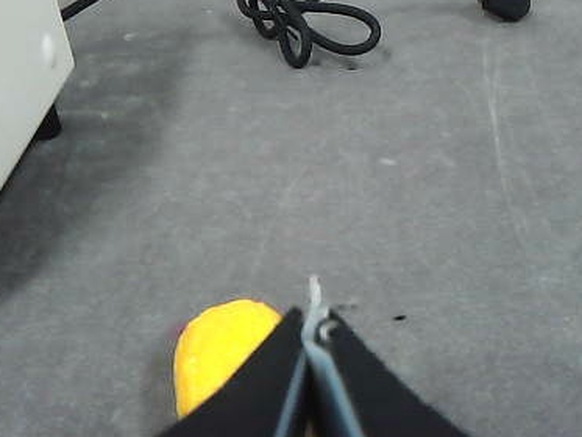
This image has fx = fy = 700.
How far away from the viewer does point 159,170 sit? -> The camera is 39.9 centimeters from point 159,170.
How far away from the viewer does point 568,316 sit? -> The camera is 28.8 centimeters from point 568,316.
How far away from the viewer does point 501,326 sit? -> The camera is 28.6 centimeters from point 501,326.
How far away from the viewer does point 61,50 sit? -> The camera is 42.5 centimeters from point 61,50.
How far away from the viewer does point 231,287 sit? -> The camera is 31.5 centimeters from point 231,287.
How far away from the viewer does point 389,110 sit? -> The camera is 43.7 centimeters from point 389,110.
